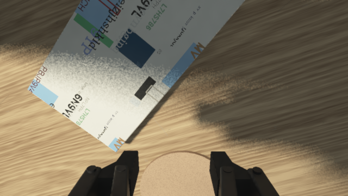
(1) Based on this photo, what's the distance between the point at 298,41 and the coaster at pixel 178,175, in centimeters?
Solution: 18.7 centimeters.
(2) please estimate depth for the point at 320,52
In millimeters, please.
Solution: 207 millimeters.
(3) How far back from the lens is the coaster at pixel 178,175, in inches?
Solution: 10.0 inches.
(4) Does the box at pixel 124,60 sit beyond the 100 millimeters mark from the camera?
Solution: Yep.
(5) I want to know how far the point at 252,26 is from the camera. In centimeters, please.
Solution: 20.3 centimeters.
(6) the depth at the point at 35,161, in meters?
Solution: 0.265 meters.
